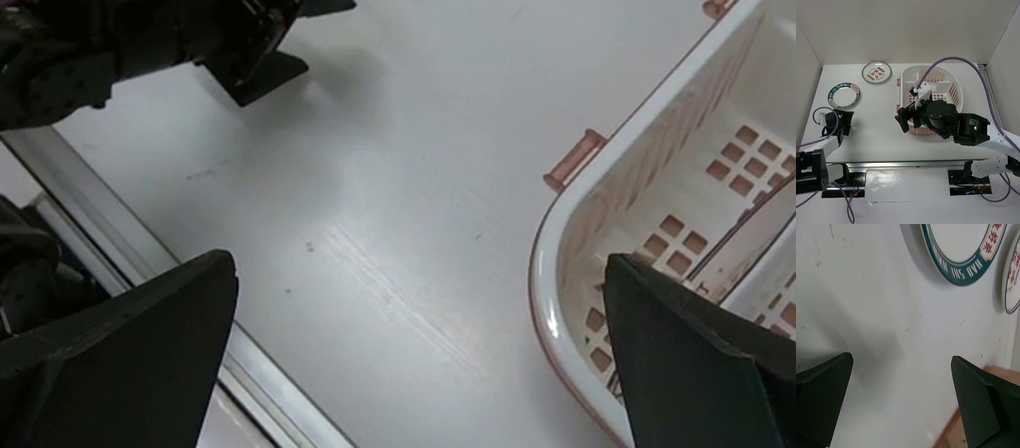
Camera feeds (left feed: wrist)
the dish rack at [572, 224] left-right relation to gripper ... right
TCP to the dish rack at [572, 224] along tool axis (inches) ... 5.8
